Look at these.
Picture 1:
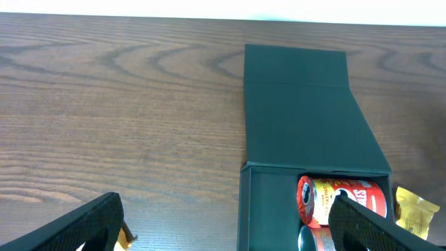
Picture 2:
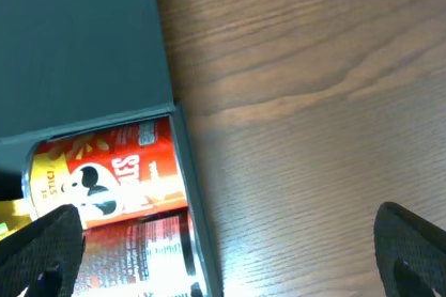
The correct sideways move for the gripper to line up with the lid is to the left.
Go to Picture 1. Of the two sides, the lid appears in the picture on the right.
